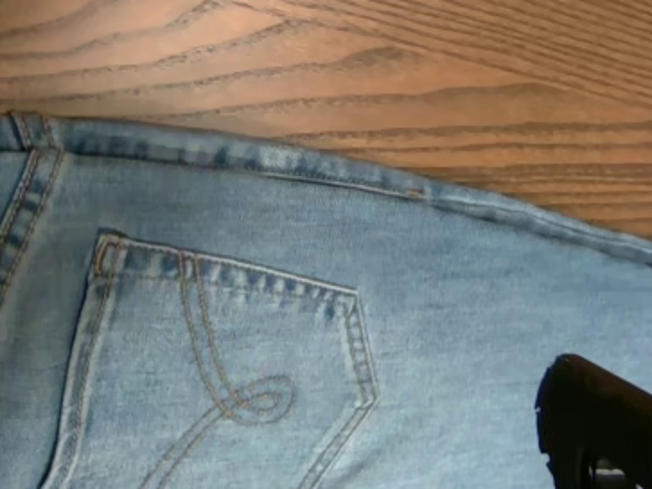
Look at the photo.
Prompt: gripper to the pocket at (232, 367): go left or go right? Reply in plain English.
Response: The pocket at (232, 367) lies to the gripper's left.

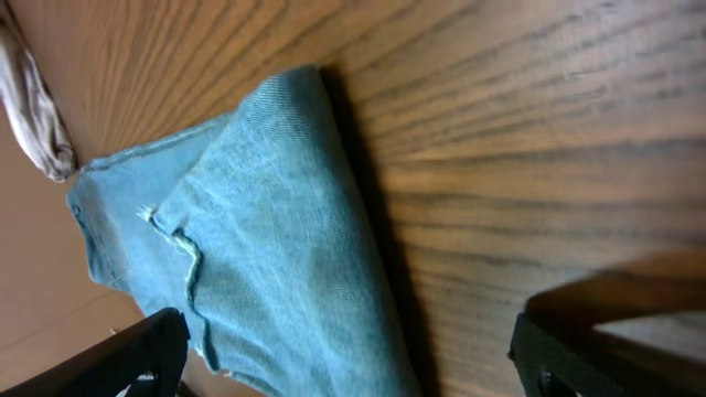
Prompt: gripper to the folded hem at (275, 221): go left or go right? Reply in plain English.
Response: The folded hem at (275, 221) lies to the gripper's left.

